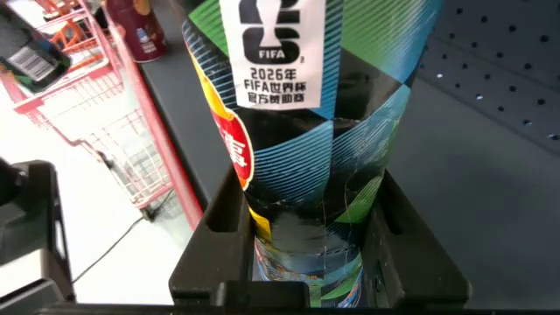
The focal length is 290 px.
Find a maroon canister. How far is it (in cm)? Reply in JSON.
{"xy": [131, 13], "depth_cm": 41.7}
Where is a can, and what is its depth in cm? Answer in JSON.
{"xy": [33, 61], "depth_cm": 34.8}
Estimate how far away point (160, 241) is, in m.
1.324
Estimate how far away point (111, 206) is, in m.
1.483
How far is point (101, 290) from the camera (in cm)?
122.6
